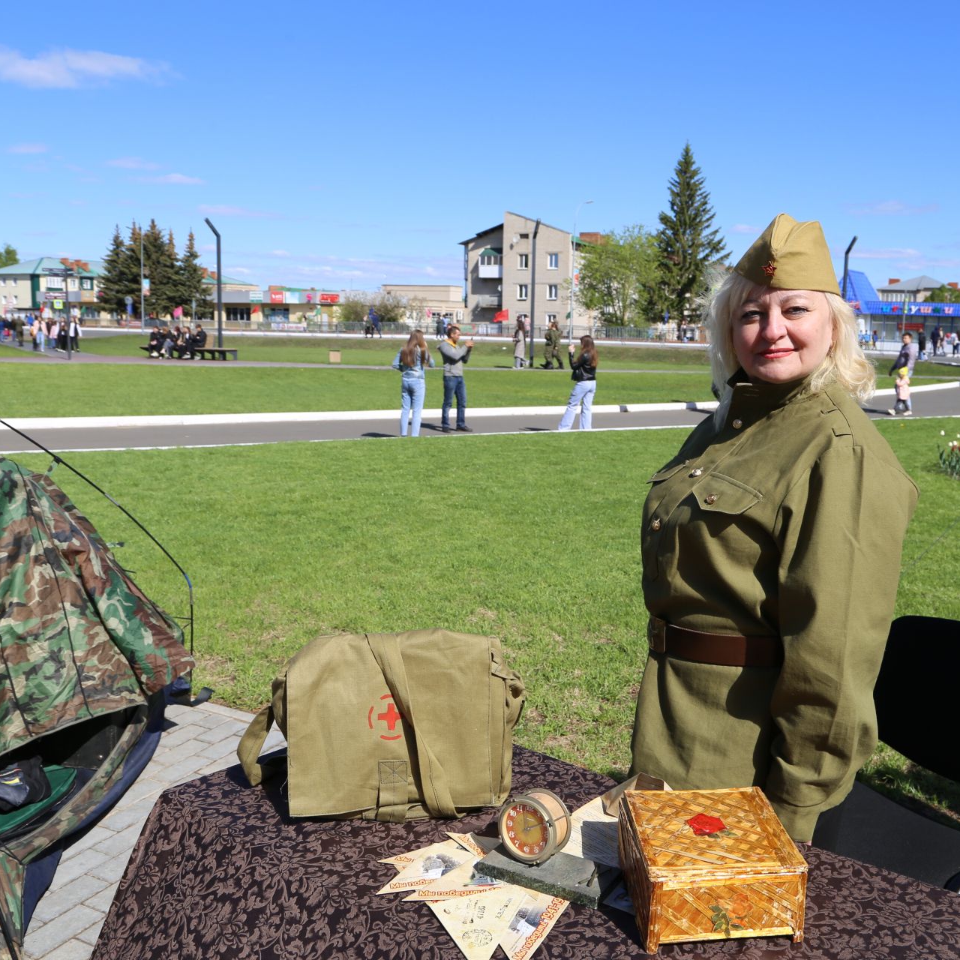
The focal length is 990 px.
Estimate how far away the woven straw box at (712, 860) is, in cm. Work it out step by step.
Opposite edges: (620, 867), (807, 867)
Physical size ~ 30.3 cm
Size in pixels = 807 - 620 = 187 px
Depth = focal length * physical size / size in pixels = 990 * 30.3 / 187 = 160.4 cm
